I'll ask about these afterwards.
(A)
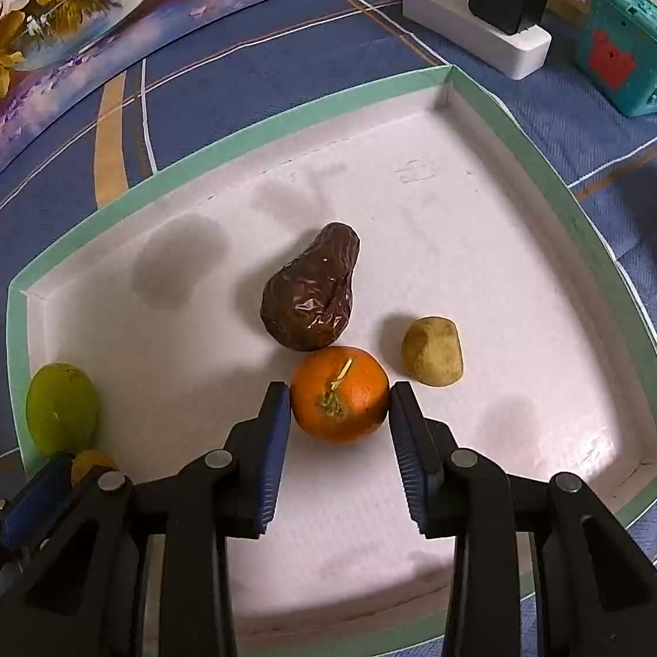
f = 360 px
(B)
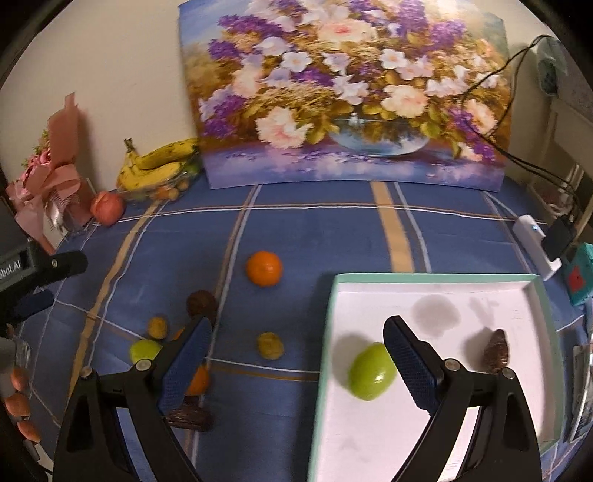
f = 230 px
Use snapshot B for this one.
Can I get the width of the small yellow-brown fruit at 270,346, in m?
It measures about 0.024 meters.
